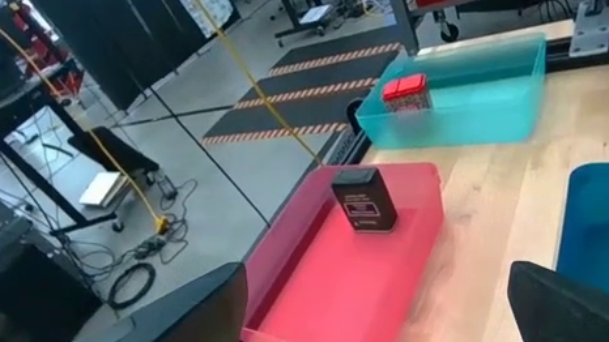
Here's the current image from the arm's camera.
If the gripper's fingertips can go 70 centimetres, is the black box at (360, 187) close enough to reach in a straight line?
yes
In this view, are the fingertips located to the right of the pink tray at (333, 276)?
yes
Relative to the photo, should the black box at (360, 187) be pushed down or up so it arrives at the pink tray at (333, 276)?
down
